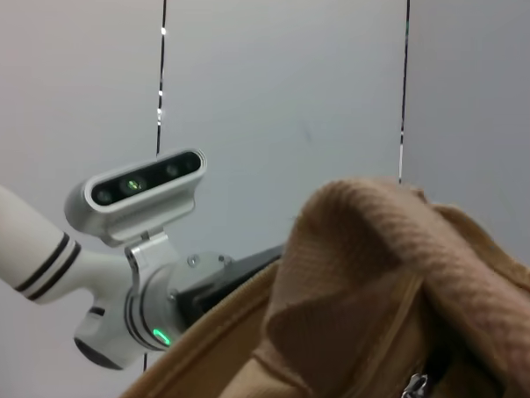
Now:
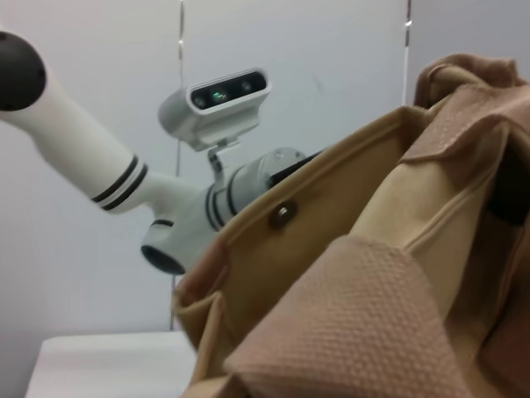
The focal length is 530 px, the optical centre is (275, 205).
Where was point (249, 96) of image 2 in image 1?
[174, 182]
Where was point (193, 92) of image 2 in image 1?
[95, 187]
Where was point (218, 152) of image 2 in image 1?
[135, 249]
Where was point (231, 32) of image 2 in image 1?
[213, 83]
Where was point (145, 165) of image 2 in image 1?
[77, 245]
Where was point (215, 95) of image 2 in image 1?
[129, 184]
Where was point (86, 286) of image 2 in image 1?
[54, 354]
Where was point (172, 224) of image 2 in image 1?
[103, 315]
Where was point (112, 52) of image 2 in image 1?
[87, 105]
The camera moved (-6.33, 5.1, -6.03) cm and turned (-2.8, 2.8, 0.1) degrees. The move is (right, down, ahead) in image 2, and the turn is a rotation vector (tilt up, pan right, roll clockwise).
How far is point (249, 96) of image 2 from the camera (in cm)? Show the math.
In image 1: (174, 182)
Lens distortion: small
Without the rotation = (174, 182) rotated by (2.8, -2.8, -0.1) degrees = (146, 156)
Parallax in x = 146 - 249 = -103 px
Pixels from centre = 146 - 275 = -129 px
Depth = (focal length * move right - pixels from centre * move ahead) / parallax = (530 * (-6.33) - (-129) * (-6.03)) / (-103) = (-3354.9 - 777.87) / (-103) = -4132.77 / (-103) = 40.1 cm
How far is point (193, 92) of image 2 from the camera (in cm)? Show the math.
In image 1: (95, 187)
Lens distortion: small
Without the rotation = (95, 187) rotated by (2.8, -2.8, -0.1) degrees = (65, 161)
Parallax in x = 65 - 193 = -128 px
Pixels from centre = 65 - 275 = -210 px
Depth = (focal length * move right - pixels from centre * move ahead) / parallax = (530 * (-6.33) - (-210) * (-6.03)) / (-128) = (-3354.9 - 1266.3) / (-128) = -4621.2 / (-128) = 36.1 cm
